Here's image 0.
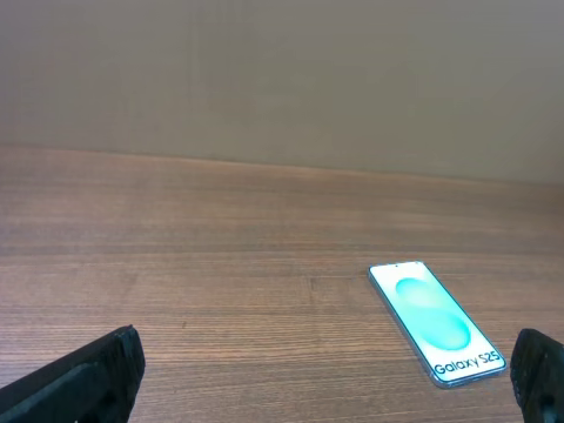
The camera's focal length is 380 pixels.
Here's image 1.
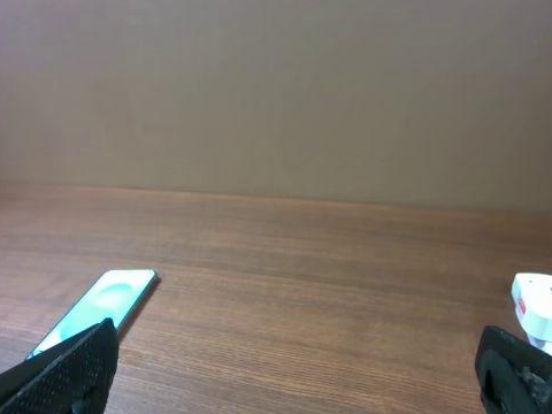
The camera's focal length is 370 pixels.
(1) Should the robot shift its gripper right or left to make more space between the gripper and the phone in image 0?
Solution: Left.
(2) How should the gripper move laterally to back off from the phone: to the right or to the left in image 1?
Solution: Right.
